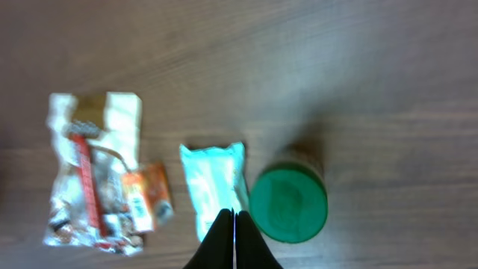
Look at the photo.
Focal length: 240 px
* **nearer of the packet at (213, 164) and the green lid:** the green lid
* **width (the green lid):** 0.06 m
